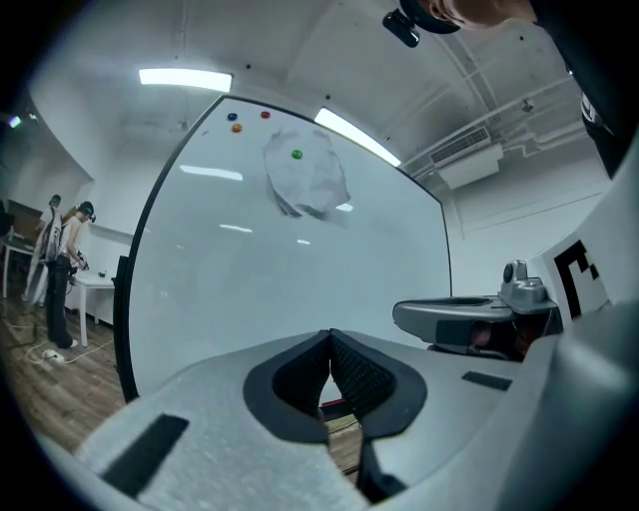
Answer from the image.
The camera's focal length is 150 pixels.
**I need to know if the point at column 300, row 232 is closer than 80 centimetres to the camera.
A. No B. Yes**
B

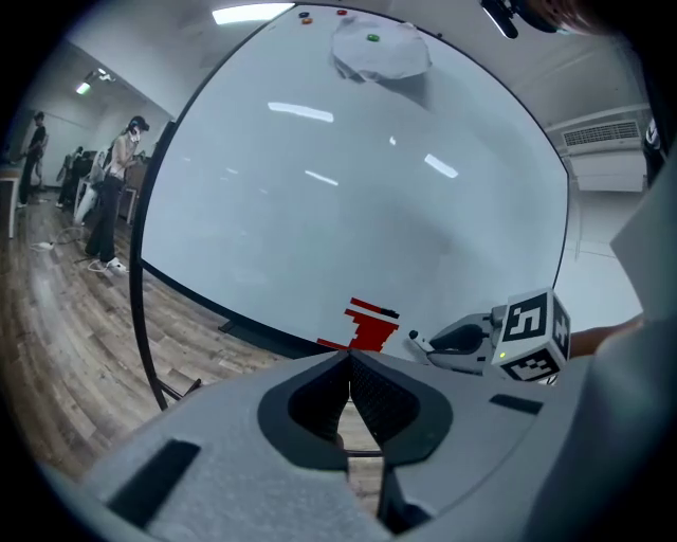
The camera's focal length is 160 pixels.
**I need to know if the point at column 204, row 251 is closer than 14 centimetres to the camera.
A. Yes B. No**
B

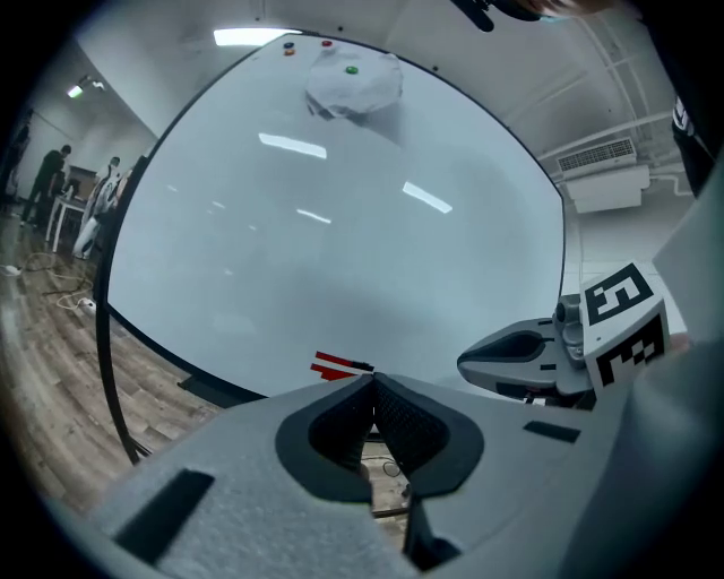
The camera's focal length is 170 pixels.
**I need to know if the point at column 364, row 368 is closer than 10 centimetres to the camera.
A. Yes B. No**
B

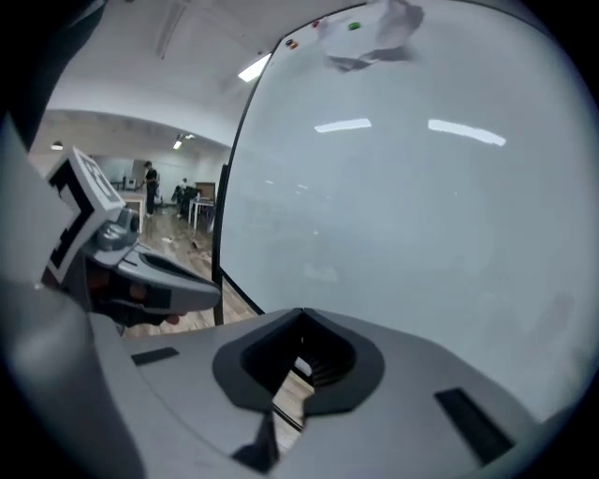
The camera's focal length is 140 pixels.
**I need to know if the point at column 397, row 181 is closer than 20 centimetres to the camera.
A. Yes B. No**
A

